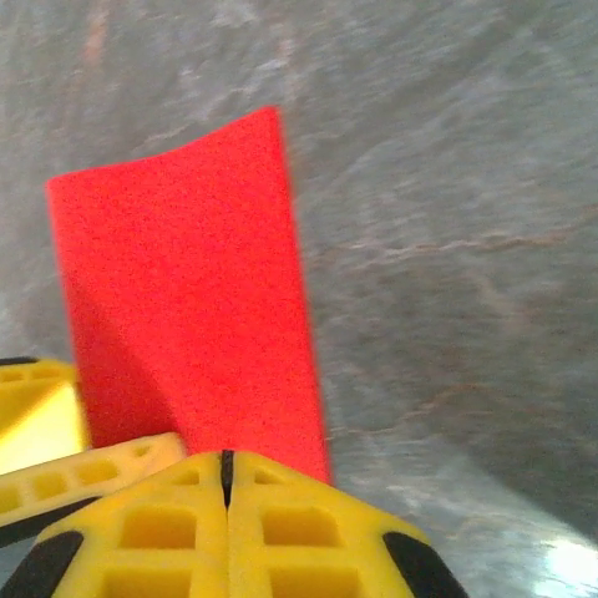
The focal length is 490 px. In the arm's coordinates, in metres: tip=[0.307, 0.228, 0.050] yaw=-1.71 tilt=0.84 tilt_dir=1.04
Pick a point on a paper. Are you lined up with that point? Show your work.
Paper: pixel (191, 312)
Where the gripper would land if it went straight down: (335, 424)
Gap right in the image ~ -0.047 m
Gap up in the image ~ 0.022 m
Image right, in the arm's axes = (cos(yaw), sin(yaw)) = (cos(-1.71), sin(-1.71)) = (-0.139, -0.990)
Image up, in the arm's axes = (-sin(yaw), cos(yaw)) = (0.990, -0.139)
Move = gap right * image right + gap up * image up = -0.047 * (-0.139, -0.990) + 0.022 * (0.990, -0.139) = (0.028, 0.043) m
Target = tip + move = (0.307, 0.228) + (0.028, 0.043) = (0.335, 0.271) m
Distance to move = sqrt(0.028**2 + 0.043**2) = 0.051 m
Lined up (within 0.02 m)? 0.051 >= 0.02, so no
